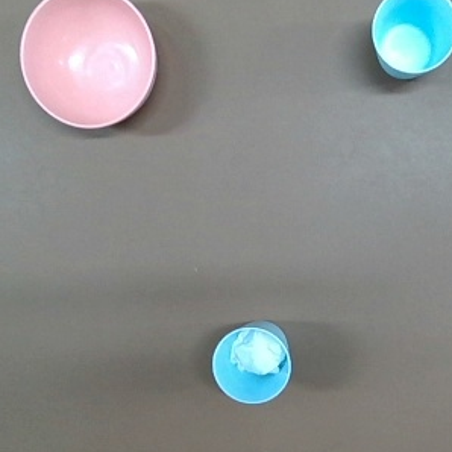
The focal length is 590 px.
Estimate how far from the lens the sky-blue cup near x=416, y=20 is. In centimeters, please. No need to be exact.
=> 57 centimeters
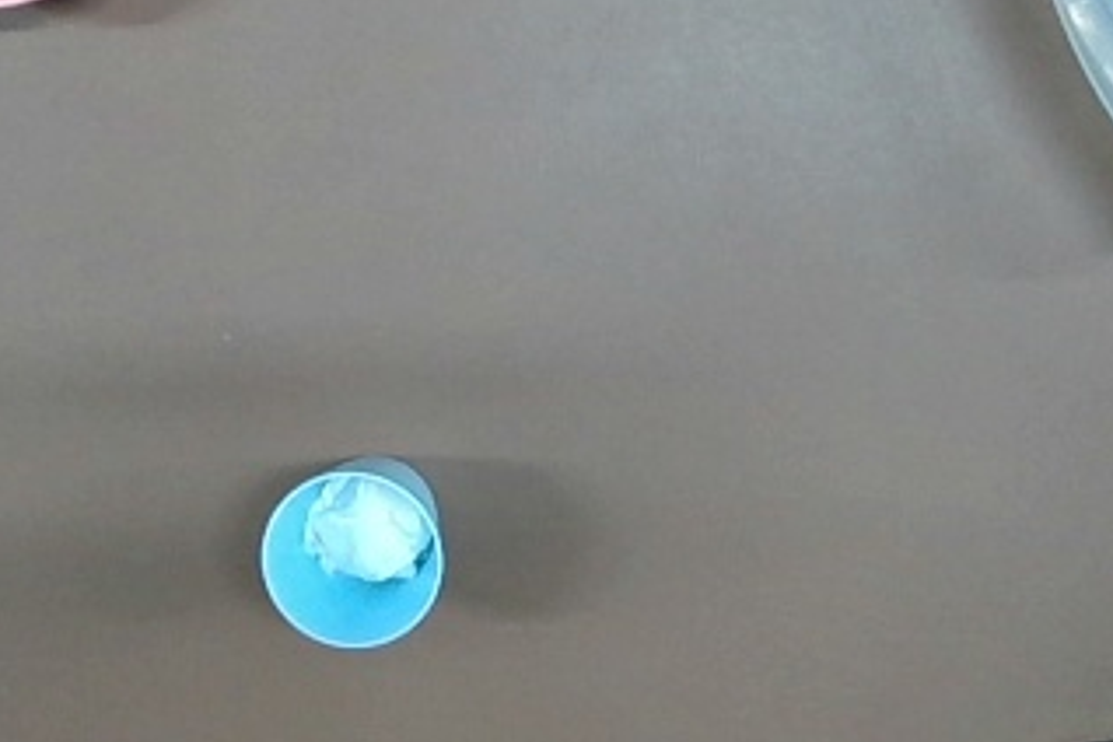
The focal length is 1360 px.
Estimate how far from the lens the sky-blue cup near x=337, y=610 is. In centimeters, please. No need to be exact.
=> 60 centimeters
